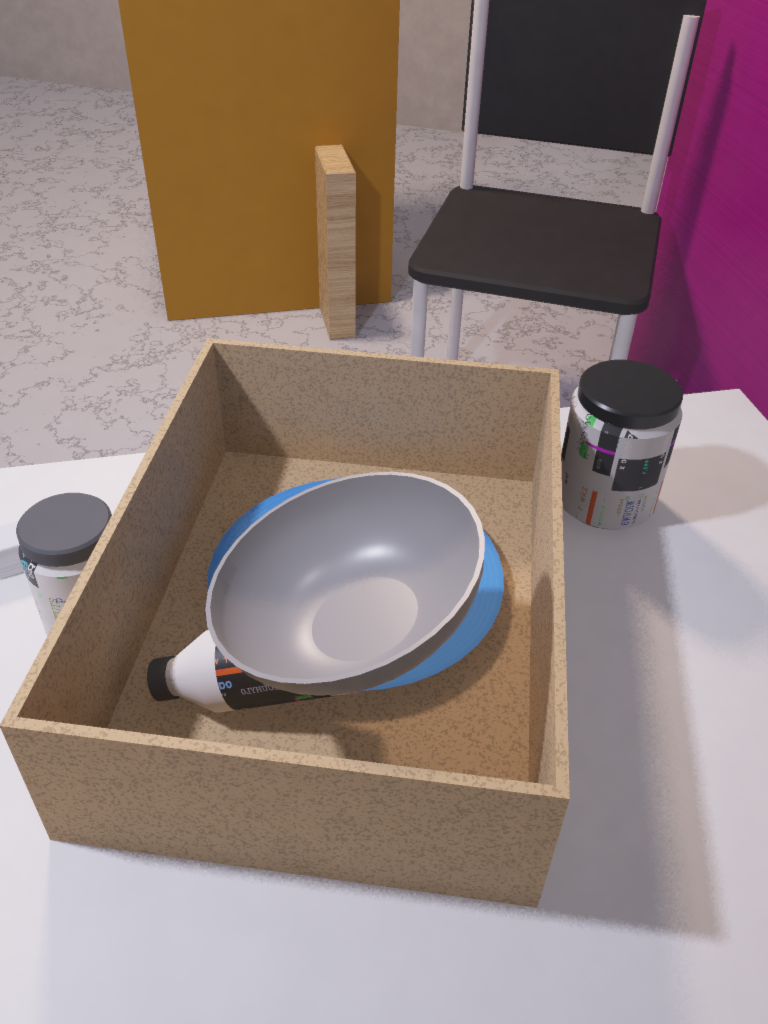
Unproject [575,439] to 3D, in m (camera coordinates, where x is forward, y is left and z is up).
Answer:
(0.744, -0.158, 0.060)

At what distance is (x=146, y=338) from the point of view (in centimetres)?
230.7

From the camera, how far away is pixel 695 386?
1908mm

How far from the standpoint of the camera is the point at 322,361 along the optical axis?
768 millimetres

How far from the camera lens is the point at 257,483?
81.4 cm

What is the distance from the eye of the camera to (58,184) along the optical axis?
302.8cm

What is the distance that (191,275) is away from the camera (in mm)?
2301

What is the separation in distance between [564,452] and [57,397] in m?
1.631

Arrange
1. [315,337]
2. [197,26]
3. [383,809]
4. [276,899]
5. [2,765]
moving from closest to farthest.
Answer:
[383,809] < [276,899] < [2,765] < [197,26] < [315,337]

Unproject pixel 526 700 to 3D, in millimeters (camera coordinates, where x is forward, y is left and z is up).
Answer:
(641, -101, -134)

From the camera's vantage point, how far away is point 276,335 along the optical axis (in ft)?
7.651

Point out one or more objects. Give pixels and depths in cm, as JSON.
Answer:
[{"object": "jar", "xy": [619, 443], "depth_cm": 71.5}]

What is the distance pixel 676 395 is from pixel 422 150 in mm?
2896

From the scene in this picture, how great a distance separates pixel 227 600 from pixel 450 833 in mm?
195

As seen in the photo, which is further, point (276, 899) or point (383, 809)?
point (276, 899)

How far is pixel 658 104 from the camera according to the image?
171.3 cm

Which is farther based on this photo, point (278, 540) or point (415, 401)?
point (415, 401)

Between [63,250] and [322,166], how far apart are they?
100.1 cm
